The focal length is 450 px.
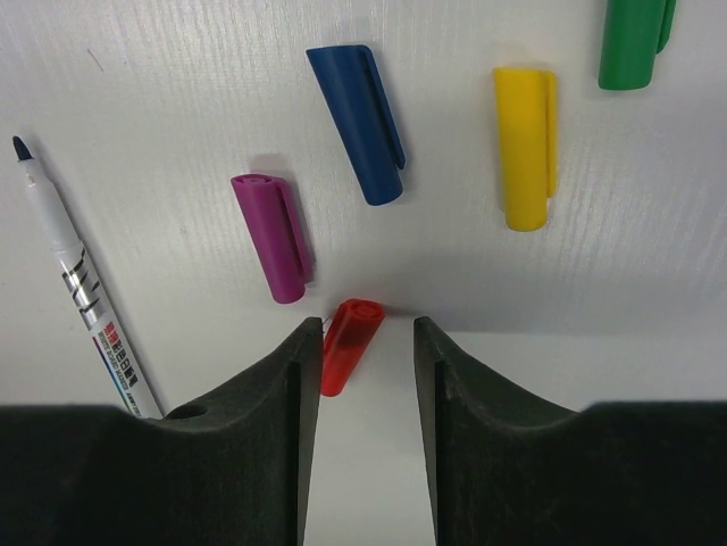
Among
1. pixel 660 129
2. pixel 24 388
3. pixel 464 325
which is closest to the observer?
pixel 660 129

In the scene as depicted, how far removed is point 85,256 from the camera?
5.99 inches

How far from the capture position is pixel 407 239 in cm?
13.5

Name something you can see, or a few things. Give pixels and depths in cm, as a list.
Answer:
- red cap (349, 347): 15.3 cm
- purple cap (274, 238): 13.2 cm

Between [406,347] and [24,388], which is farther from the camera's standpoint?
[24,388]

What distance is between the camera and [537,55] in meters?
0.105

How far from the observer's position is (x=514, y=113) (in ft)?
0.345

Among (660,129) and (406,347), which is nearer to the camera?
(660,129)

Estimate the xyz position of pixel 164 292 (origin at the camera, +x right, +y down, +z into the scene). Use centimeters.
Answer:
(-7.4, 0.5, 15.9)

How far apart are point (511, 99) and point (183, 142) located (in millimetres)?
91

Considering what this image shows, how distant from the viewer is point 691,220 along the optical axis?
4.73 inches

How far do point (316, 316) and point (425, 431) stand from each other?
0.053 m

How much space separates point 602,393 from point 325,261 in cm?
10.7

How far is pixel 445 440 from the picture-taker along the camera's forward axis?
88 millimetres

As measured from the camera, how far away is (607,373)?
0.151 metres

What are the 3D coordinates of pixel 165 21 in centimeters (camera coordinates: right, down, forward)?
(-5.2, -6.6, 11.2)

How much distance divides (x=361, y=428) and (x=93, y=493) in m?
0.157

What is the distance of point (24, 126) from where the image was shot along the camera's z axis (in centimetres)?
13.3
